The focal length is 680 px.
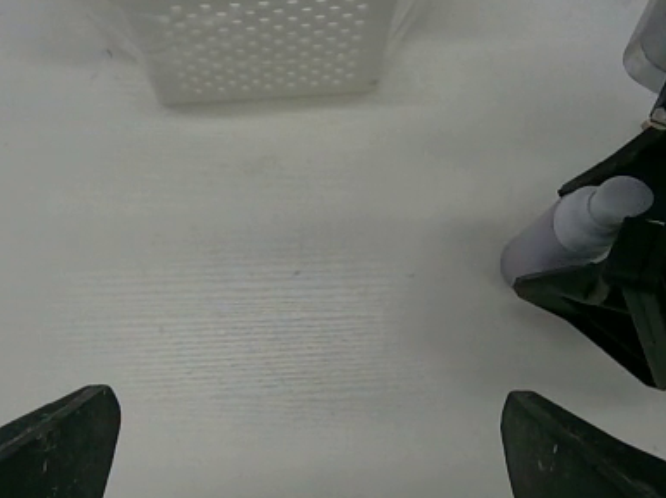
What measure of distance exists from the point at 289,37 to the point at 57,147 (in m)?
0.14

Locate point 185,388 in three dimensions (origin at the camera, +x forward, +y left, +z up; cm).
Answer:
(33.3, 7.4, -7.0)

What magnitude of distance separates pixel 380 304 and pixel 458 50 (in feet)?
0.49

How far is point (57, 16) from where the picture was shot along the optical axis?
1.246ft

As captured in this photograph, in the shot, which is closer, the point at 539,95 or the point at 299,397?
the point at 299,397

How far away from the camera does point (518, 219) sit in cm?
36.5

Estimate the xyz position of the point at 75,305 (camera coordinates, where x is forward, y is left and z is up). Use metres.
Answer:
(0.340, 0.131, -0.029)

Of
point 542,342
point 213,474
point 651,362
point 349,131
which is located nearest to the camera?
point 651,362

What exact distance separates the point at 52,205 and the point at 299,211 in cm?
12.8

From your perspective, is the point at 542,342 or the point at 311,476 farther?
the point at 542,342

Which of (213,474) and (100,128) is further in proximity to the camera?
(100,128)

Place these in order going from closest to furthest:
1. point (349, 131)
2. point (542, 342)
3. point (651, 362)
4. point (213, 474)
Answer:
point (651, 362) < point (213, 474) < point (542, 342) < point (349, 131)

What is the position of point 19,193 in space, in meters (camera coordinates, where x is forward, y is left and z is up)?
(0.354, 0.162, 0.028)

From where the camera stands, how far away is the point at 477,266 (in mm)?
357

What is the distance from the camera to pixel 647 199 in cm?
25.3

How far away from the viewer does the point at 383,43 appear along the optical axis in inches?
13.05

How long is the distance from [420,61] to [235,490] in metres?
0.25

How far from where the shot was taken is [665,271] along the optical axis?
0.667 ft

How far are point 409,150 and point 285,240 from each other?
0.274ft

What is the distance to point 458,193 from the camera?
367mm

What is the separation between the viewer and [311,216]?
1.178ft

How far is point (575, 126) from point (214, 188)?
0.20 m

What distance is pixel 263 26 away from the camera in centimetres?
30.6
